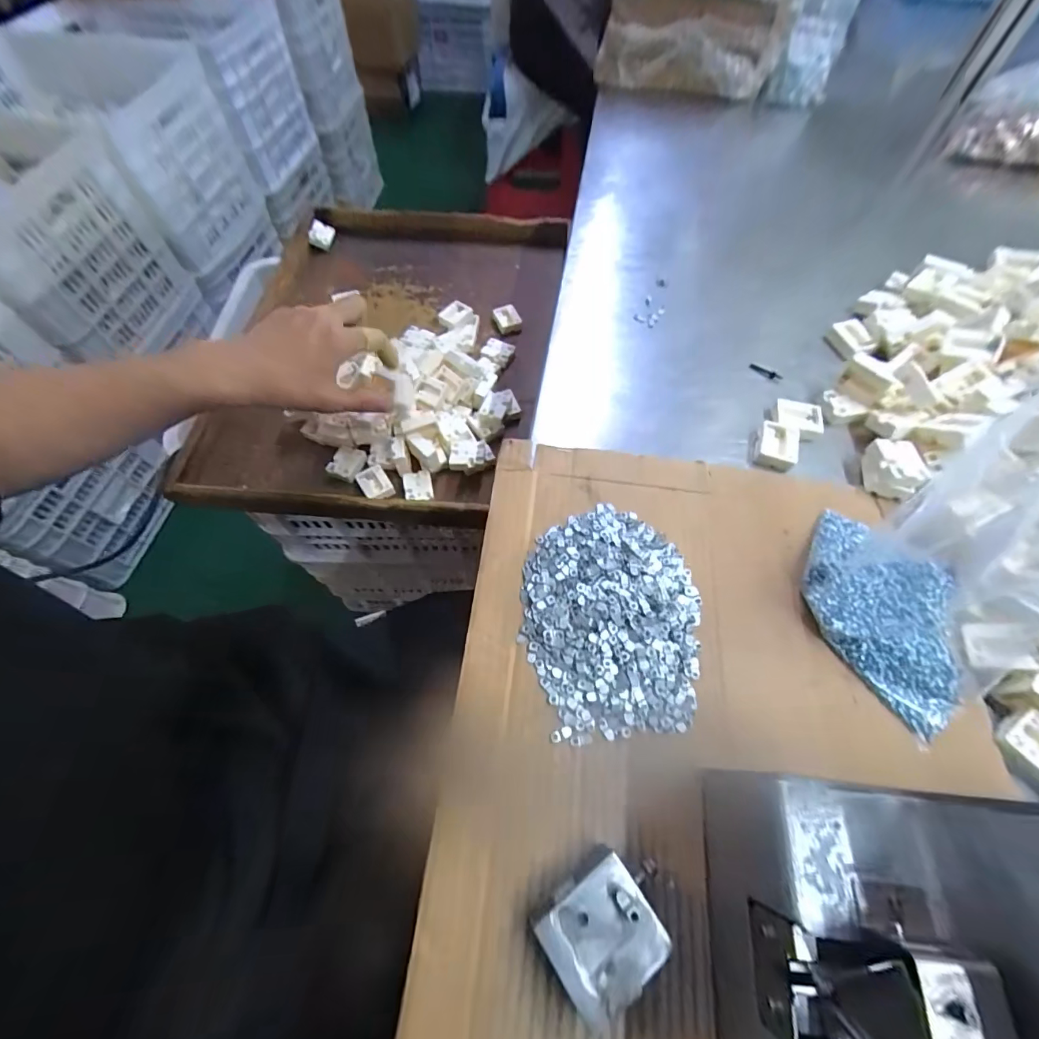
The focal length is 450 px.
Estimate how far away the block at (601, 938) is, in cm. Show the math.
Endpoints: (642, 873), (553, 970)
Actual size ~ 6.2 cm
Size in pixels = sqrt((642 - 553)**2 + (970 - 873)**2) = 132 px
Depth = focal length * actual size / size in pixels = 450 * 6.2 / 132 = 21.1 cm
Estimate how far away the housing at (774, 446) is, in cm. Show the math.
Endpoints: (750, 440), (798, 453)
Actual size ~ 3.9 cm
Size in pixels = sqrt((798 - 750)**2 + (453 - 440)**2) = 50 px
Depth = focal length * actual size / size in pixels = 450 * 3.9 / 50 = 35.1 cm
